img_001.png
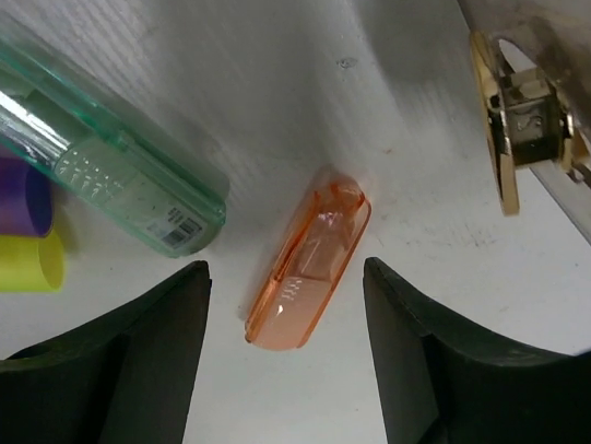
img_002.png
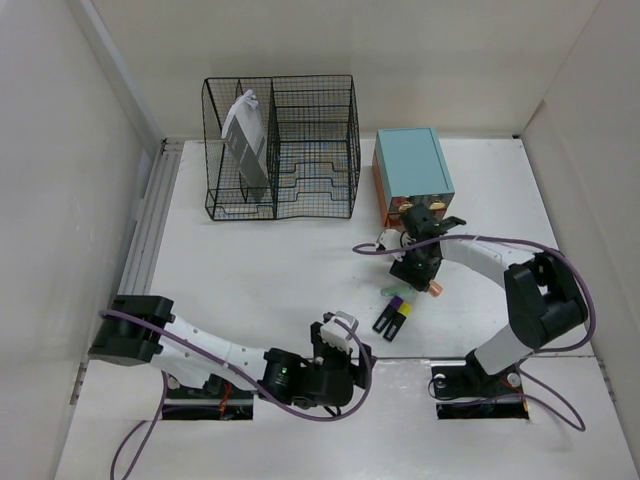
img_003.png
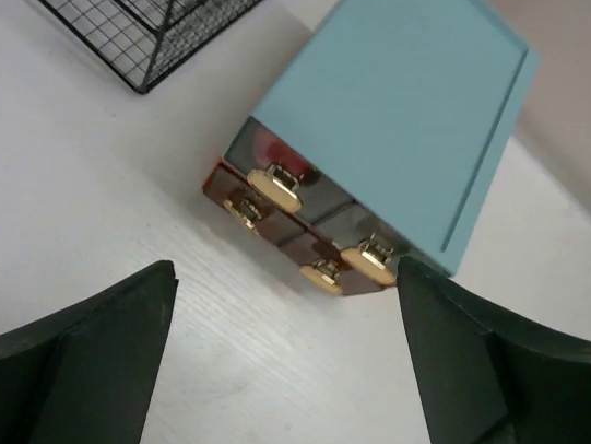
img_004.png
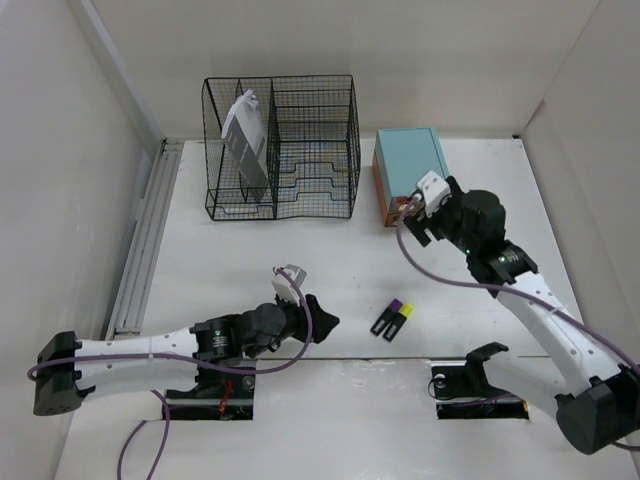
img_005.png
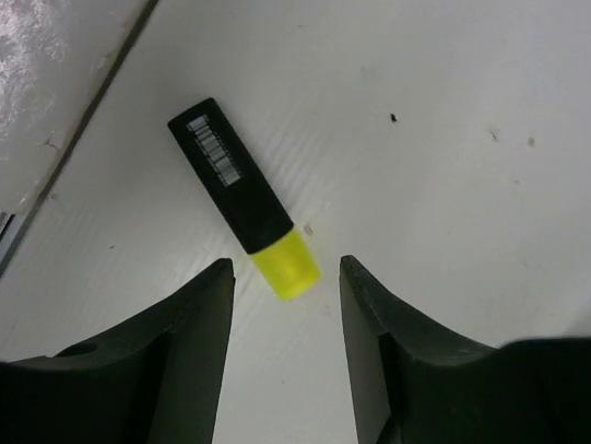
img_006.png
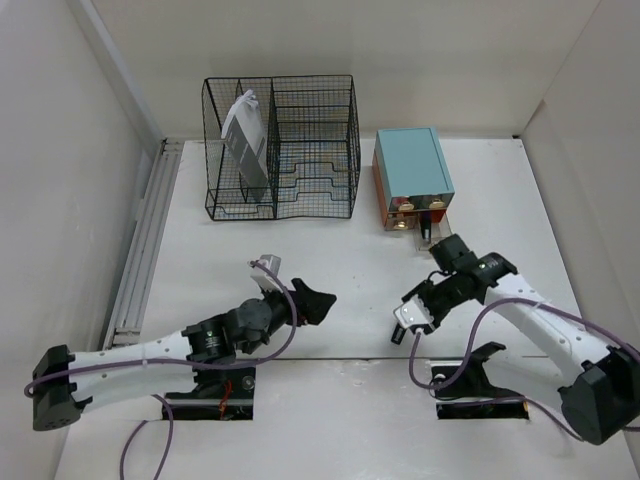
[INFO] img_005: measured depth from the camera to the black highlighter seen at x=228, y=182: 8 inches.
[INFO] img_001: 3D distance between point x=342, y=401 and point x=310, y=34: 8 inches.
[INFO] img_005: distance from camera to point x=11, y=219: 8 inches.
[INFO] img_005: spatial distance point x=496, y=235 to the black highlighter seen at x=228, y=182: 7 inches.
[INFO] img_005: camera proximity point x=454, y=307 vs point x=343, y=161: Point x=343, y=161.
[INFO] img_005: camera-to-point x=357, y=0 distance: 8 inches.
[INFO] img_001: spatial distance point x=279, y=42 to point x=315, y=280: 3 inches.
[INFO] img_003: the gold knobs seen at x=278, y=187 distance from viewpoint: 10 inches.
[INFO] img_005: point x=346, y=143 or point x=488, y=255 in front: Point x=346, y=143.
